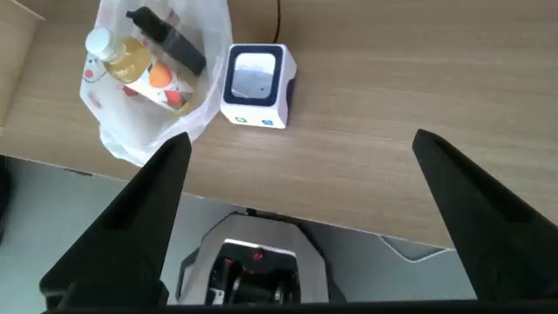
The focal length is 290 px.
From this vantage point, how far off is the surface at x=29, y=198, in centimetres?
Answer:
Roughly 151.4 cm.
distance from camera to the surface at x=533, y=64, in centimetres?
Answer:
Roughly 37.5 cm.
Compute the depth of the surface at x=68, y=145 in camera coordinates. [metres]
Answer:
Roughly 0.566 m.
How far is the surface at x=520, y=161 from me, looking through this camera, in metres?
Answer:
Roughly 0.355 m.
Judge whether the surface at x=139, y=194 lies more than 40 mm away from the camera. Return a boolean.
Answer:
True
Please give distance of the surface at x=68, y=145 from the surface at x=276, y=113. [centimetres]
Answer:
Roughly 45.3 cm.
